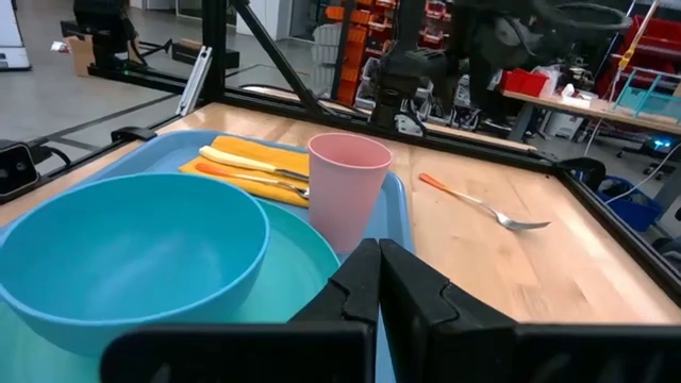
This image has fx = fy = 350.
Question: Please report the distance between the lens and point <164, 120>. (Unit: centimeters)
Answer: 59.0

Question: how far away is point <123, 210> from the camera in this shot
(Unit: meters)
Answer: 0.262

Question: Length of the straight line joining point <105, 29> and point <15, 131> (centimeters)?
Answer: 199.4

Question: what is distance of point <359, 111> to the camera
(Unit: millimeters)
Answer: 772

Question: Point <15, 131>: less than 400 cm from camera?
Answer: yes

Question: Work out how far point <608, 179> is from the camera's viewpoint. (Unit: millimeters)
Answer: 2637

